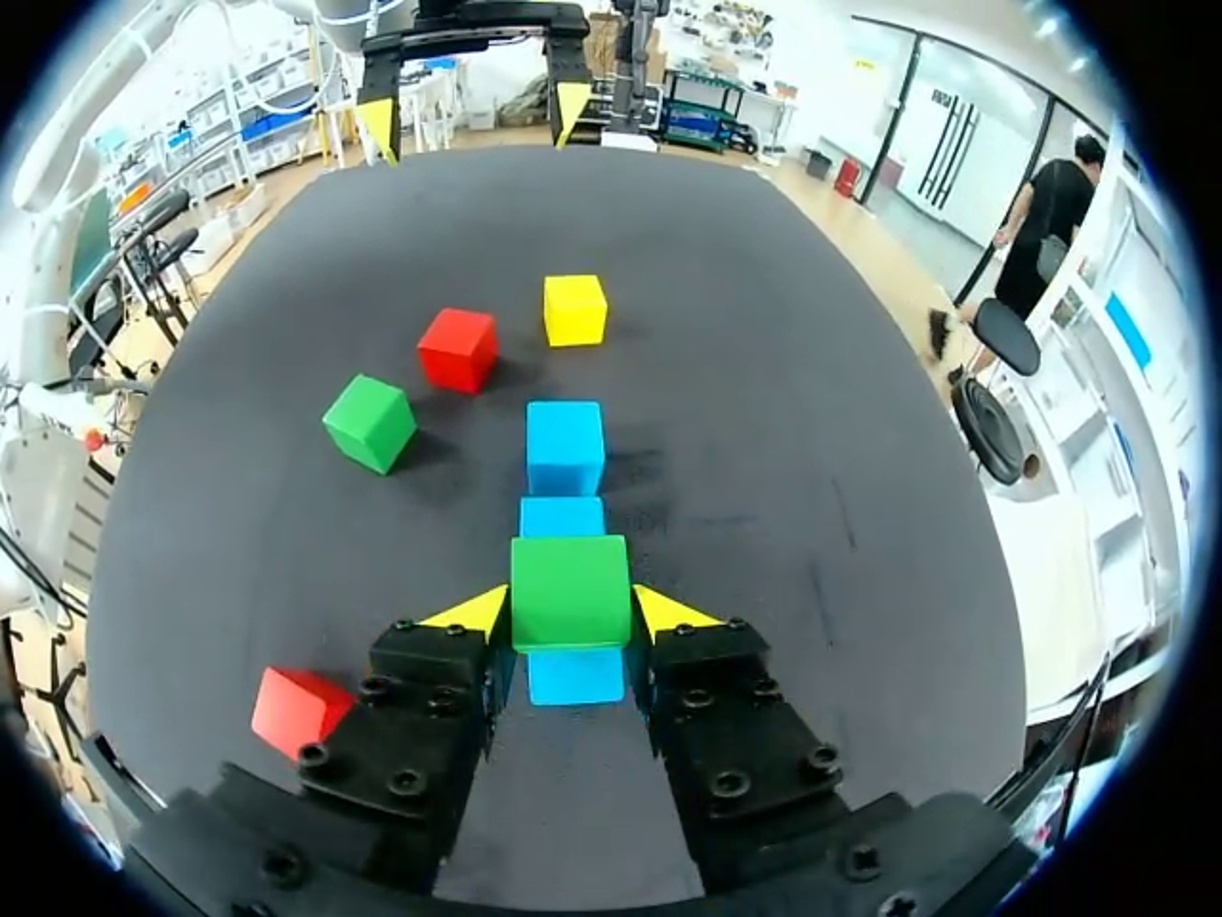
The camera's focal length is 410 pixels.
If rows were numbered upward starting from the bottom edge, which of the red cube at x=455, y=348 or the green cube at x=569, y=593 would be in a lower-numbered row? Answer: the green cube
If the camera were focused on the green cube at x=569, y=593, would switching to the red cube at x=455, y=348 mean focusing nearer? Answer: no
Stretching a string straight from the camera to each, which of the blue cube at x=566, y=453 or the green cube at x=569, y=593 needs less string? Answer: the green cube
